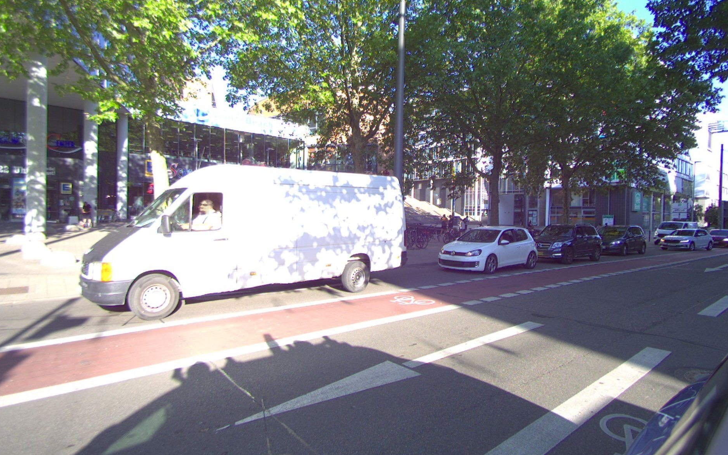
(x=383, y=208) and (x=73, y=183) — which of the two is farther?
(x=73, y=183)

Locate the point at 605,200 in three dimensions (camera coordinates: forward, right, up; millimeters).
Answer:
(54159, 33878, 3700)

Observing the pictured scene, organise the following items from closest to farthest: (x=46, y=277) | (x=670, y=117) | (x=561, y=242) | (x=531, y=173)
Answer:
1. (x=46, y=277)
2. (x=561, y=242)
3. (x=670, y=117)
4. (x=531, y=173)

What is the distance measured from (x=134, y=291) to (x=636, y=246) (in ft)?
79.4

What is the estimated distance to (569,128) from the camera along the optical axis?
28733 mm

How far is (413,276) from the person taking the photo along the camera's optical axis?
10.7 metres

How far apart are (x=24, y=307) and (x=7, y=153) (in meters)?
33.3

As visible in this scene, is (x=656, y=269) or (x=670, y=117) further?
(x=670, y=117)

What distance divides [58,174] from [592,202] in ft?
204

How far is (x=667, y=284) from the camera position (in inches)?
388

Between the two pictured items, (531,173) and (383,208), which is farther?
(531,173)

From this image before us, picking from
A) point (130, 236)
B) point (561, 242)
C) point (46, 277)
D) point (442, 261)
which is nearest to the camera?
point (130, 236)

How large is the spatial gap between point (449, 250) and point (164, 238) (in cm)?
858

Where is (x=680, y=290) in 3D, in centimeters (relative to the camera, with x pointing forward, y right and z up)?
(896, 731, -139)

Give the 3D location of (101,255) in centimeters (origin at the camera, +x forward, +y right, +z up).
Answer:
(561, -384, -39)

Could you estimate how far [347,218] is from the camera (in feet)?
27.0

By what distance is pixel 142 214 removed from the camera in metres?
6.48

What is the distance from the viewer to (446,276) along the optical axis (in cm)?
1091

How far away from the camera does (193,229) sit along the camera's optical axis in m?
6.17

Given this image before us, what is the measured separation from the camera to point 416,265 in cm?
1360

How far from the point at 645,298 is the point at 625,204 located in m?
53.7

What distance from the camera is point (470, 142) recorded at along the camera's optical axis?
27.3 metres

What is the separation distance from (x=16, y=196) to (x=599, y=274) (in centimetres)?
3604
